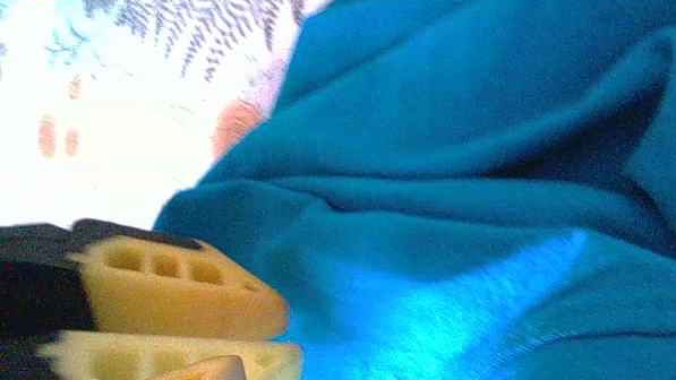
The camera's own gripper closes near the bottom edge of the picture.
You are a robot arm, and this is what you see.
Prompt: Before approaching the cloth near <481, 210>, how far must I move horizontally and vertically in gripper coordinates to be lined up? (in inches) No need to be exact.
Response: right 1 and up 1

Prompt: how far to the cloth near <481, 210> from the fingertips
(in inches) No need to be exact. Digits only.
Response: 2

